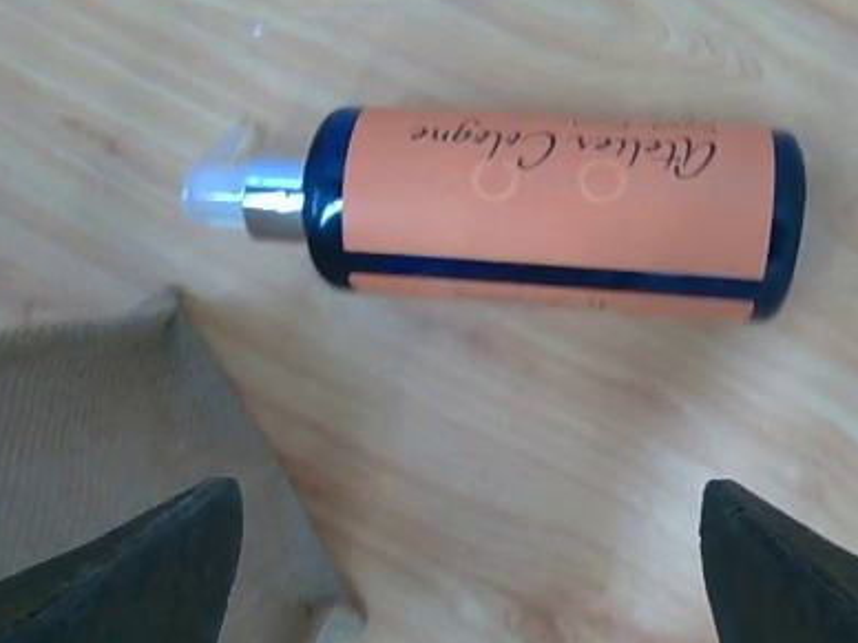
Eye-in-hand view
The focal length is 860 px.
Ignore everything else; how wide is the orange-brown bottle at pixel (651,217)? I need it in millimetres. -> 51 millimetres, roughly.
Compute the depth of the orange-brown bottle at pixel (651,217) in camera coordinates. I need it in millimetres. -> The orange-brown bottle at pixel (651,217) sits about 229 millimetres away.
